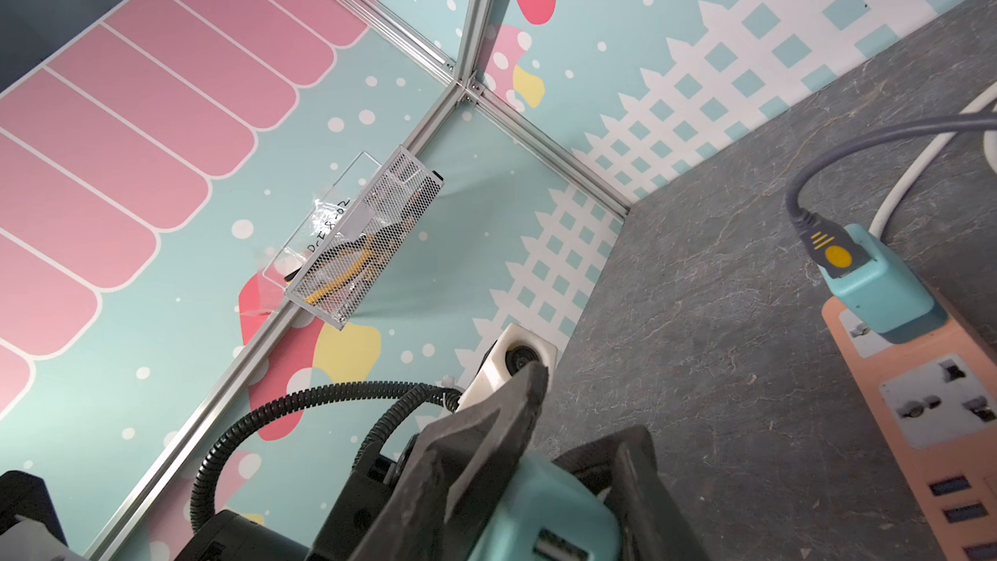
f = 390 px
distance from camera to the teal charger block (inches) = 3.2
